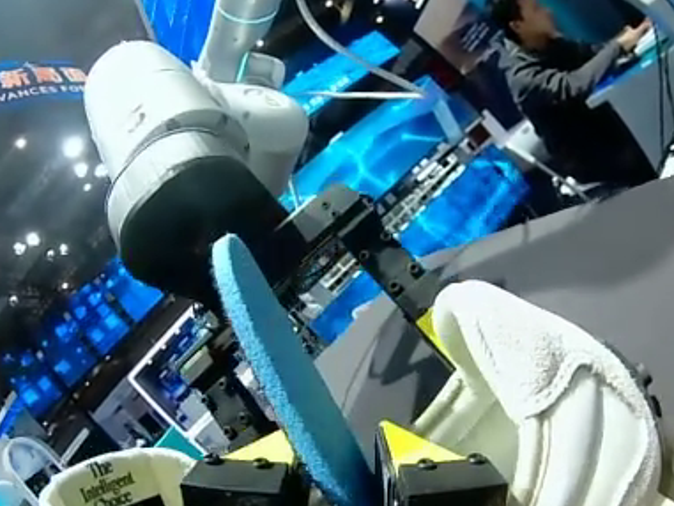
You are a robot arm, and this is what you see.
the point at (466, 39) distance from lens - 433 cm
spatial distance the point at (443, 423) to the point at (466, 39) - 544 cm
viewer distance to the point at (59, 142) - 381 cm
far object the point at (38, 287) vs the point at (443, 423) - the point at (38, 287)
measured depth of the point at (345, 15) - 535 cm
more remote of the point at (168, 9) and the point at (558, 427) - the point at (168, 9)
dist the point at (345, 15) to the point at (168, 9) - 304 cm
